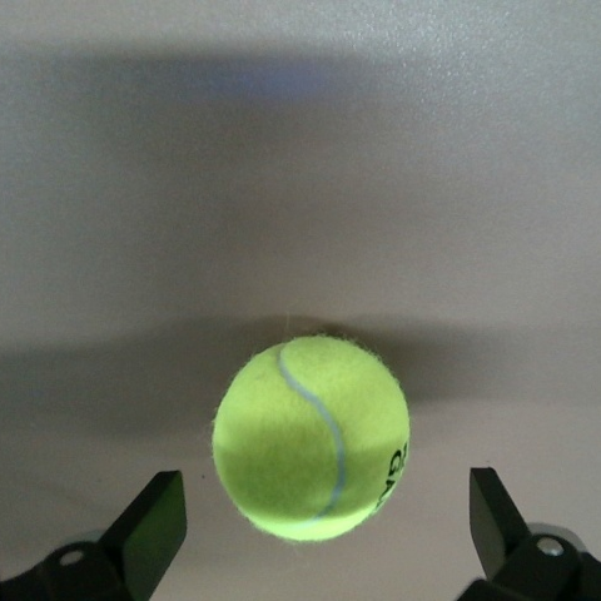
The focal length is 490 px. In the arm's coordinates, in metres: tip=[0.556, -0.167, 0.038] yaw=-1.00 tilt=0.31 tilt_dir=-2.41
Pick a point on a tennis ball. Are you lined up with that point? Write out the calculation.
Tennis ball: at (311, 432)
Where the gripper would land: (327, 478)
Gap right in the picture ≈ -0.004 m
Gap up in the picture ≈ 0.029 m
Picture right, in the arm's axes = (cos(yaw), sin(yaw)) = (cos(-1.00), sin(-1.00)) = (0.540, -0.841)
Picture up, in the arm's axes = (-sin(yaw), cos(yaw)) = (0.841, 0.540)
Move = gap right · picture right + gap up · picture up = -0.004 · (0.540, -0.841) + 0.029 · (0.841, 0.540) = (0.022, 0.019) m
Goal = tip + move = (0.556, -0.167) + (0.022, 0.019) = (0.578, -0.148) m
Length of the move = √(0.022² + 0.019²) = 0.029 m
Lined up (within 0.02 m)? 0.029 ≥ 0.02, so no
